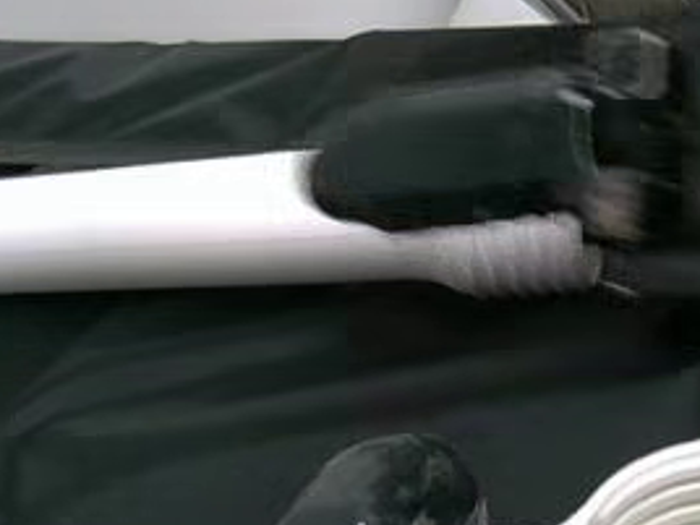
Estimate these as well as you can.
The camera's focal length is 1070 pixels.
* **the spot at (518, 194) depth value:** 0.190 m
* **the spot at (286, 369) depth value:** 0.258 m
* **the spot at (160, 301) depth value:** 0.285 m
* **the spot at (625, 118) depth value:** 0.192 m
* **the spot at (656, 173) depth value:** 0.194 m
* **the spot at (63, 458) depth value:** 0.251 m
